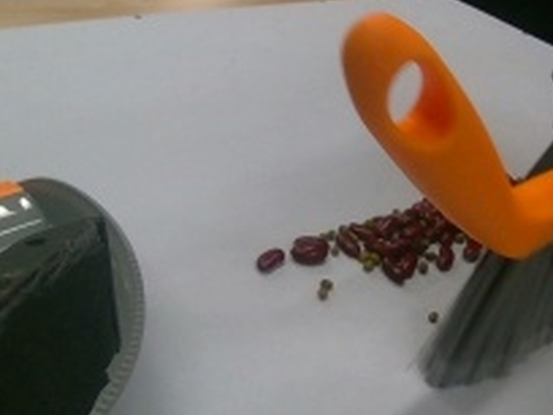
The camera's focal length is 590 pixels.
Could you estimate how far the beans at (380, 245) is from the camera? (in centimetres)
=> approx. 27.0 cm
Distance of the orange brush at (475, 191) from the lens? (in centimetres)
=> approx. 16.3 cm
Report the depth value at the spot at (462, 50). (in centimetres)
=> approx. 54.1 cm
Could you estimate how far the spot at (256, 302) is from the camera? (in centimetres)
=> approx. 23.3 cm
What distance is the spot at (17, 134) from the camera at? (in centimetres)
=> approx. 30.0 cm
